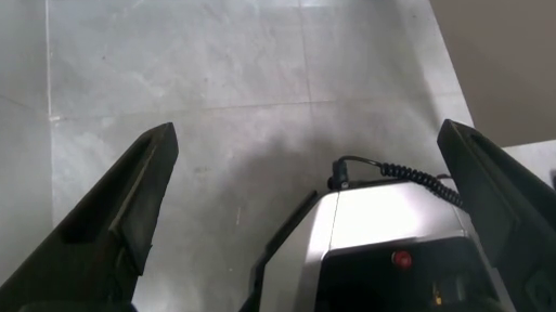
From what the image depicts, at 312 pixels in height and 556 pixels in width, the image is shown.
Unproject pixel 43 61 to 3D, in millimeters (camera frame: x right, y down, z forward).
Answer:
(-495, -201, 746)

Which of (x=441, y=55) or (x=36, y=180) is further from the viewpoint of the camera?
(x=441, y=55)

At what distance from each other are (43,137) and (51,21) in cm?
26.0

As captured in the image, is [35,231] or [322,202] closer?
[322,202]

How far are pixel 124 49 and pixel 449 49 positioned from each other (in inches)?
28.08

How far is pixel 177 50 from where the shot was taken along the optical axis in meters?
0.801

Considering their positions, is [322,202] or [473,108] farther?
[473,108]

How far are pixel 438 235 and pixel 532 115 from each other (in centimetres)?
27.0

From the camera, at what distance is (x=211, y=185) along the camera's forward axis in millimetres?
774

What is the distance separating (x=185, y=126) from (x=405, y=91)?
533 mm

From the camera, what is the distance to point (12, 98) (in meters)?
0.634

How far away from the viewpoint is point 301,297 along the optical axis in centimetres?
53.4

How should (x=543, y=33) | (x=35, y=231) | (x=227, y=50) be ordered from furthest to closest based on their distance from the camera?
(x=227, y=50)
(x=35, y=231)
(x=543, y=33)

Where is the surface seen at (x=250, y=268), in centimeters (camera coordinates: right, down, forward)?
(-5.8, 24.0, 76.2)

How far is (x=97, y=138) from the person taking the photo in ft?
2.490

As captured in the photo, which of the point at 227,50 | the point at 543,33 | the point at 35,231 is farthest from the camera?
the point at 227,50

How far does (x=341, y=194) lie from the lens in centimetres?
54.9

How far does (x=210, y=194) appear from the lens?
0.772 m

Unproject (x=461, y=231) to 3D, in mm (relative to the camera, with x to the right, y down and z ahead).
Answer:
(302, 124, 576)

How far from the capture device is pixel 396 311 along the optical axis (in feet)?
1.783

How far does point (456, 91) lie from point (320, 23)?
38.6 centimetres

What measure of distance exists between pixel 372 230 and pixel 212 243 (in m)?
0.360

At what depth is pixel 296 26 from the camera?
845mm
